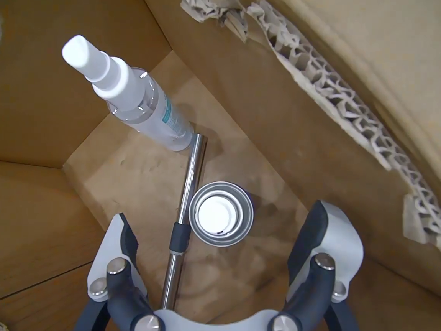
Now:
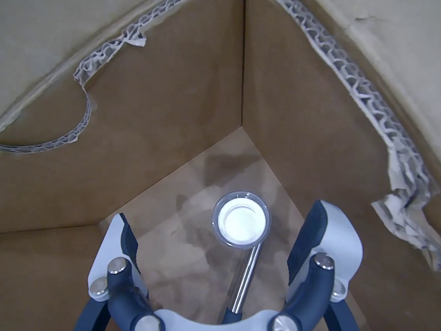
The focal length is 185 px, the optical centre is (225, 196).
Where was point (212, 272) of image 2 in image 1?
[161, 192]
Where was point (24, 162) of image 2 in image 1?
out of view
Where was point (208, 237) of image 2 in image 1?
[155, 161]
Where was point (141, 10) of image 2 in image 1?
out of view
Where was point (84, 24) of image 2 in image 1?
out of view
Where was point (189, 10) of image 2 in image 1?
out of view
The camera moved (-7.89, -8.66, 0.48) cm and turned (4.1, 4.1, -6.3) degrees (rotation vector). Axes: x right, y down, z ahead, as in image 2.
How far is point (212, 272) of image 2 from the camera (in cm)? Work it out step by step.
In image 1: (161, 192)
Lens distortion: small
Corrected for the turn = (161, 192) rotated by (-4.1, -4.1, 6.3) degrees = (146, 197)
Shift in y = 197 − 272 = -75 px
Pixels from centre = 197 − 196 = 1 px
Depth = (focal length × move down − pixels from centre × move ahead) / shift = (185 × (-8.66) − 1 × 0.48) / (-75) = (-1602.1 − 0.48) / (-75) = -1602.58 / (-75) = 21.4 cm
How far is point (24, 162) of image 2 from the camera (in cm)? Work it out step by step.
In image 1: out of view, so can't triangulate
Estimated depth ≈ 9.5 cm
